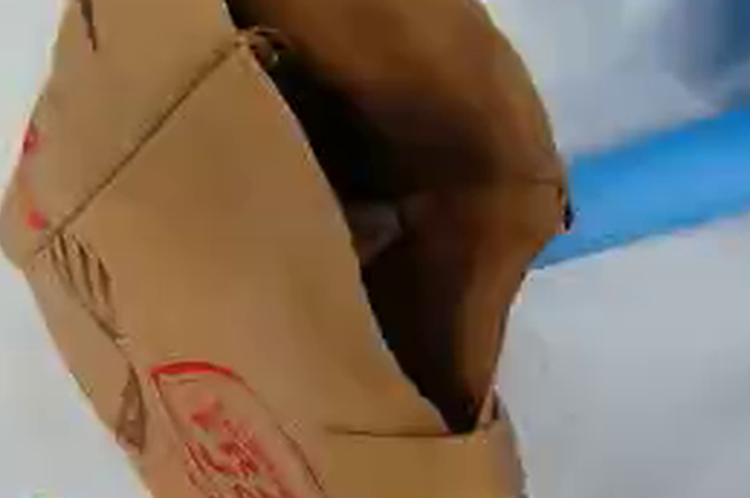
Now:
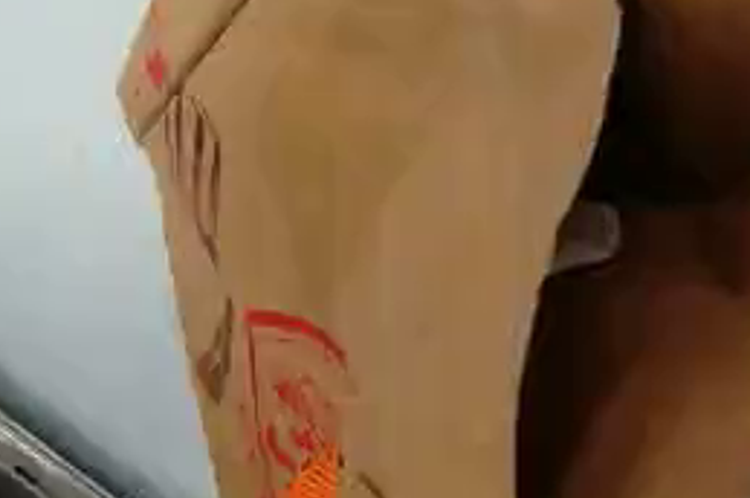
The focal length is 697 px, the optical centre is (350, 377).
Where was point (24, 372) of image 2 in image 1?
out of view
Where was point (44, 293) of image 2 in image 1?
out of view
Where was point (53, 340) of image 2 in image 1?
out of view
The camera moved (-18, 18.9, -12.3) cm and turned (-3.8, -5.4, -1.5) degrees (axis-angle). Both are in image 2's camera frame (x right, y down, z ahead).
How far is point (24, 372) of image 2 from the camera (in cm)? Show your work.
In image 1: out of view, so can't triangulate
Depth by eye ≈ 59.9 cm
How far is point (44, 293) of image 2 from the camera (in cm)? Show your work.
In image 1: out of view, so can't triangulate
Depth by eye ≈ 57.9 cm
